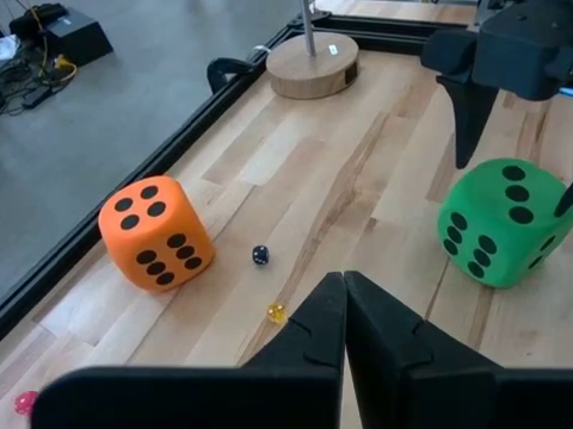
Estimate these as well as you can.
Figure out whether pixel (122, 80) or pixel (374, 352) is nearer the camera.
Pixel (374, 352).
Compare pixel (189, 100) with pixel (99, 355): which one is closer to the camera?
Pixel (99, 355).
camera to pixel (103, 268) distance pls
Approximately 42.4cm.
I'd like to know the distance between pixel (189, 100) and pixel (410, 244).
Approximately 221.8cm.
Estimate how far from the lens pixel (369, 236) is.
Approximately 38.5cm.
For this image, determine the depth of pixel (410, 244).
Approximately 37.0cm.
